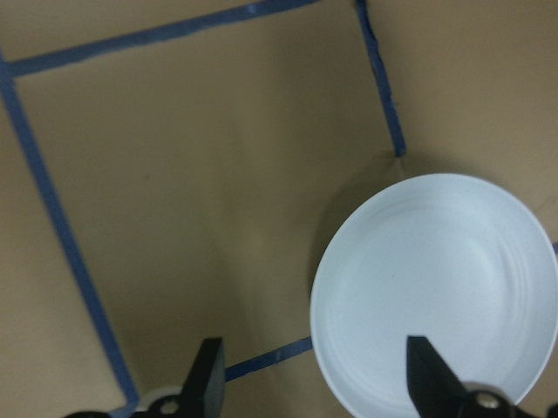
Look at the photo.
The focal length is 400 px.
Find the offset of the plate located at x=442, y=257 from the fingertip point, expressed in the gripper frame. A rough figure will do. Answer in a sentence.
Travel 11 cm to the right, 0 cm up and 15 cm forward.
